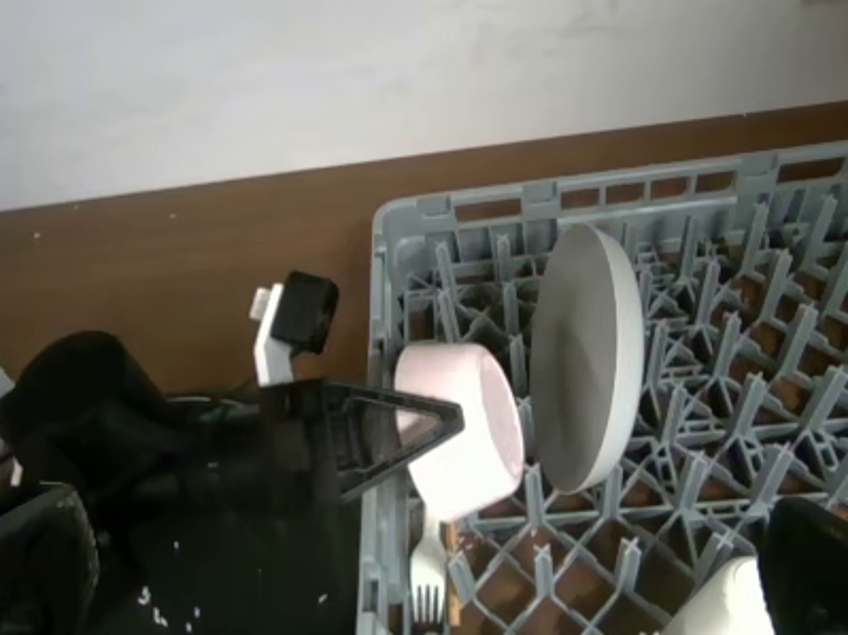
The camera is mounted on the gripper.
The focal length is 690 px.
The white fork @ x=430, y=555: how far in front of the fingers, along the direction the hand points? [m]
0.295m.
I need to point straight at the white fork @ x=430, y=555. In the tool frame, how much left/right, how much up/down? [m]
Right: 0.008m / down: 0.316m.
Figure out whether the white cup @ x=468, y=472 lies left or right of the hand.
Right.
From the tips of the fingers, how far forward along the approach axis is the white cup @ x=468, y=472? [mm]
293mm.
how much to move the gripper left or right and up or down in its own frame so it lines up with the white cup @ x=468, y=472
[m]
Right: 0.033m / down: 0.238m.
